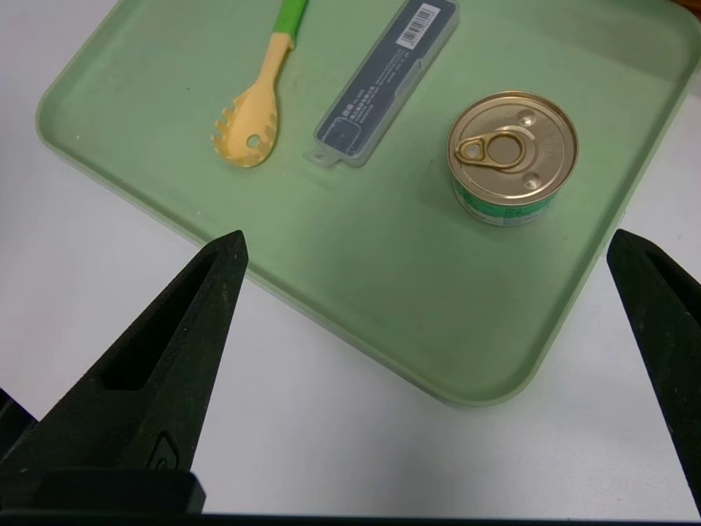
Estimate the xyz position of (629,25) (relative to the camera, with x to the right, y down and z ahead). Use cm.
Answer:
(17.3, -14.8, 28.1)

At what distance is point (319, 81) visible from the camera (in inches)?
12.58

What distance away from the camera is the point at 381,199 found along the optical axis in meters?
0.286

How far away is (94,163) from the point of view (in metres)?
0.343

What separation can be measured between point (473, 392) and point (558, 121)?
0.147 m

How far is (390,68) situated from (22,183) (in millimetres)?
274

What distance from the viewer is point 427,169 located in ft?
0.934

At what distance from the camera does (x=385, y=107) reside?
0.286m

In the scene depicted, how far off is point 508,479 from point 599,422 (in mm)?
54

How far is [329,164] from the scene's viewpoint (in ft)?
0.986

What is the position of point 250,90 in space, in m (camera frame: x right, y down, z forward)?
(-0.065, -0.112, 0.314)

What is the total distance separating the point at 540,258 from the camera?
255 mm

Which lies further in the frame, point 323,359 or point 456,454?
point 323,359

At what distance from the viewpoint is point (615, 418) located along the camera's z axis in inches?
8.91

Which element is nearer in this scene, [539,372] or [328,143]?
[539,372]

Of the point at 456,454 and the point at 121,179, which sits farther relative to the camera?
the point at 121,179

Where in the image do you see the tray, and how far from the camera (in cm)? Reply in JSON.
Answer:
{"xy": [472, 400], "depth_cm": 24.4}

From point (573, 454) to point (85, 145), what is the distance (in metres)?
0.370
